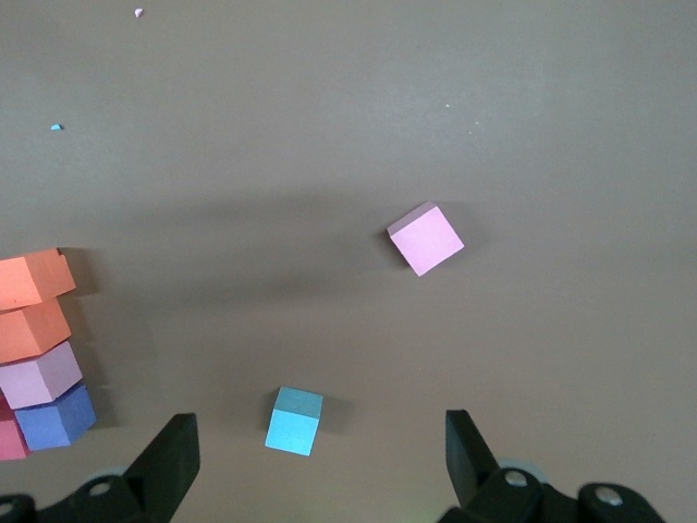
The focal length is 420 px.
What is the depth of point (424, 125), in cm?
50.7
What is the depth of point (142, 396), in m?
0.608
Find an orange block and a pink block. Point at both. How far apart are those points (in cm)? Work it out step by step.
Orange block: at (37, 277), depth ≈ 51.1 cm
Pink block: at (427, 240), depth ≈ 48.1 cm
Difference across the image ≈ 47.3 cm
Depth difference = 51.1 - 48.1 = 3.0 cm
Distance = sqrt(difference across the image^2 + depth difference^2) = sqrt(47.3^2 + 3.0^2) = 47.4 cm
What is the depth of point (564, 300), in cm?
55.6
